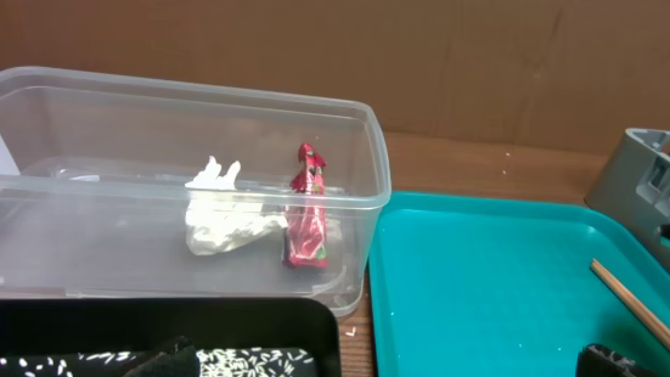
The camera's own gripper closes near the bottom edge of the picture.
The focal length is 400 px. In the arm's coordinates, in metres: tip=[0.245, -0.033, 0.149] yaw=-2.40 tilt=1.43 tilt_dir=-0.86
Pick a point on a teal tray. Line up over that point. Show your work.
Teal tray: pixel (494, 304)
Where the gripper would land: below the picture
Gap right in the picture ≈ 0.119 m
Gap up in the picture ≈ 0.180 m
Picture right, in the arm's axes = (cos(yaw), sin(yaw)) = (cos(-2.40), sin(-2.40)) = (-0.737, -0.675)
Picture up, in the arm's axes = (-sin(yaw), cos(yaw)) = (0.675, -0.737)
Move = gap right × picture right + gap up × picture up = 0.119 × (-0.737, -0.675) + 0.180 × (0.675, -0.737) = (0.034, -0.213) m
New position = tip + move = (0.245, -0.033) + (0.034, -0.213) = (0.279, -0.246) m
Length of the move = √(0.034² + (-0.213)²) = 0.216 m
Lined up before moving (within 0.02 m)? 0.216 ≥ 0.02, so no
